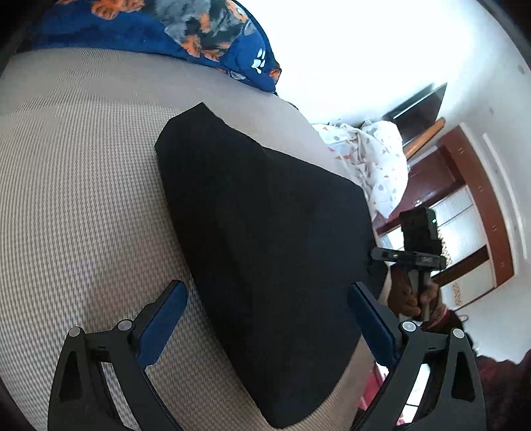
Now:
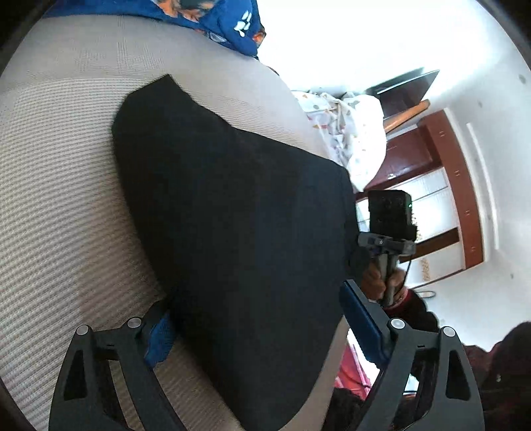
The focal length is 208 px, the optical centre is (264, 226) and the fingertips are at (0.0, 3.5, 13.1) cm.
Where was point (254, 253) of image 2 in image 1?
[279, 255]
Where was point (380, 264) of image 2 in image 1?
[410, 280]
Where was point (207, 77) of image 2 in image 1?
[235, 108]
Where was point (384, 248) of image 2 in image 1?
[412, 264]
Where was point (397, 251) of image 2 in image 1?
[427, 268]
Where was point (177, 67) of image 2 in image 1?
[208, 99]
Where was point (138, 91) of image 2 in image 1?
[178, 116]
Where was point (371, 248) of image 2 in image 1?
[395, 262]
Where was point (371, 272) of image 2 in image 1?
[403, 288]
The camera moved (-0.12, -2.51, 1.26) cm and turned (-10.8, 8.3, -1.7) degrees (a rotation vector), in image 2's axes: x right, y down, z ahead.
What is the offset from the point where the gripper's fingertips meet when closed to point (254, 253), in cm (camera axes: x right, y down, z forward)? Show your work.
Same point in image 1: (279, 255)
Lens distortion: small
Without the rotation = (279, 255) rotated by (10.8, -8.3, 1.7) degrees = (248, 216)
Disparity in y = 216 − 253 = -37 px
Pixels from centre = 216 − 226 = -10 px
Depth = (focal length × move down − pixels from centre × move ahead) / disparity = (208 × (-2.51) − (-10) × 1.26) / (-37) = (-522.08 − (-12.6)) / (-37) = -509.48 / (-37) = 13.8 cm
Right of the camera = (x − centre x) × depth / focal length = (254 − 264) × 13.8 / 208 = -0.7 cm
Down from the camera = (y − centre y) × depth / focal length = (253 − 226) × 13.8 / 208 = 1.8 cm
Offset = (right, down, depth) − fingertips = (-0.7, 1.8, 13.8) − (0.0, 3.5, 13.1) = (-0.7, -1.7, 0.7) cm
Between the fingers? maybe
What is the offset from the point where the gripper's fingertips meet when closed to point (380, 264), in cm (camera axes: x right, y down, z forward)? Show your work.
Same point in image 1: (410, 280)
Lens distortion: too large to triangulate
Estimated depth ≈ 30.9 cm
Right of the camera ≈ 19.5 cm
Down from the camera ≈ 6.4 cm
Offset = (right, down, depth) − fingertips = (19.5, 6.4, 30.9) − (0.0, 3.5, 13.1) = (19.5, 2.9, 17.8) cm
Between the fingers? no
